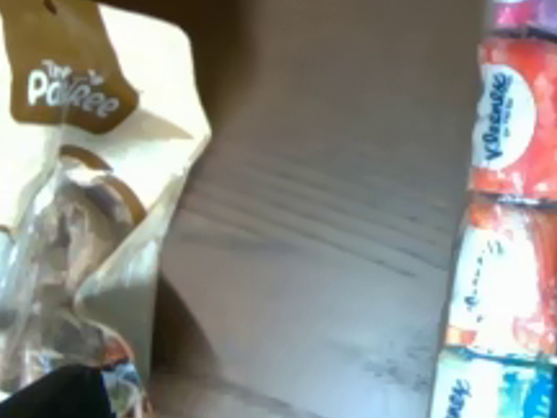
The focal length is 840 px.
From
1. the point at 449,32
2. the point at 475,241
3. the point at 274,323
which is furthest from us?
the point at 274,323

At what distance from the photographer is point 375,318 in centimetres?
35.9

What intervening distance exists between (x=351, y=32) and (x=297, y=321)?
0.125 metres

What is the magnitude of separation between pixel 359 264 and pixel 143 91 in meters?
0.113

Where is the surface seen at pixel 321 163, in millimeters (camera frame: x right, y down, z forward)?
(19, -19, 354)

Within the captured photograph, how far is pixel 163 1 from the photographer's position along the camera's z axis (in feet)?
1.182

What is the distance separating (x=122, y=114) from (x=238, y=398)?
133mm

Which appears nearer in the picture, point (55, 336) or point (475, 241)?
point (475, 241)

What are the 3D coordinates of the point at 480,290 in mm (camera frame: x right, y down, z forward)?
(69, 28, 284)

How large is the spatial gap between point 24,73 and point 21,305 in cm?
9.6

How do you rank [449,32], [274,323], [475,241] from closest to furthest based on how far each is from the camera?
[475,241]
[449,32]
[274,323]

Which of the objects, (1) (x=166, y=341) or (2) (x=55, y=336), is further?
(1) (x=166, y=341)

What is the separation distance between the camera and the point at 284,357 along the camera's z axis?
37.2 centimetres

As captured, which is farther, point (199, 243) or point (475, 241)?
point (199, 243)

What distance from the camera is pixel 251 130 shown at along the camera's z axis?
360mm

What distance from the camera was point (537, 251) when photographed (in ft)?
0.902

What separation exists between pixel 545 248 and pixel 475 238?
0.078 feet

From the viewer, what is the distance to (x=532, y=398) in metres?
0.286

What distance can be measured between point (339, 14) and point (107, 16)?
3.64 inches

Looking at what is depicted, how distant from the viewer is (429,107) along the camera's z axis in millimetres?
339

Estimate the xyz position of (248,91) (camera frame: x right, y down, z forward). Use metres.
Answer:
(-0.012, -0.050, 0.357)

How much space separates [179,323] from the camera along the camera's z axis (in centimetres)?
38.1

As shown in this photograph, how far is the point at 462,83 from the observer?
33.4 centimetres
